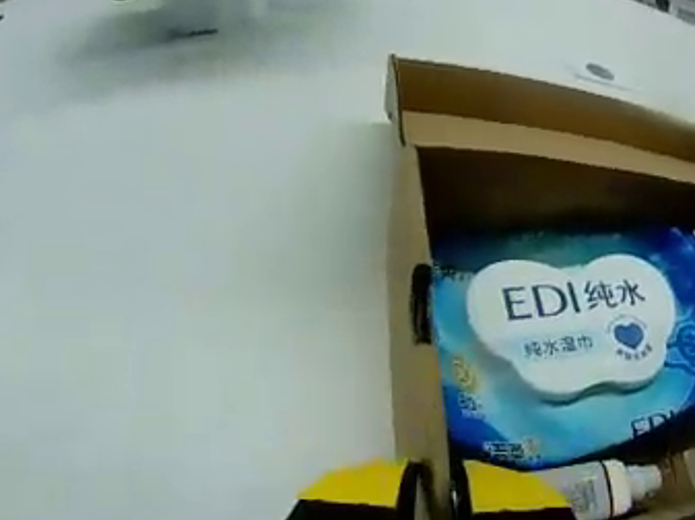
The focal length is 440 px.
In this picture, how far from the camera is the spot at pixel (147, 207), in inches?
10.8 inches
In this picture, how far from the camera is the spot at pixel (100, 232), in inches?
10.3 inches
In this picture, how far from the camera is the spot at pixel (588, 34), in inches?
20.9 inches
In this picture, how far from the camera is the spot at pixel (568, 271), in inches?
7.6 inches
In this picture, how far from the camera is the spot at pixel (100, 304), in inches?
9.0 inches
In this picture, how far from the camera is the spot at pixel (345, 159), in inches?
12.0 inches
